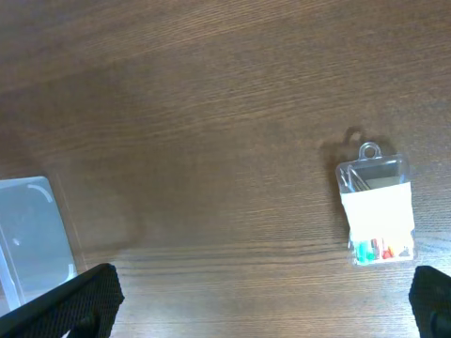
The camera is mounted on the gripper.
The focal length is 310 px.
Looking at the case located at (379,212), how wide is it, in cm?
About 6.6cm.
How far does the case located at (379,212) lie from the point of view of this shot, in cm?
About 29.8cm.
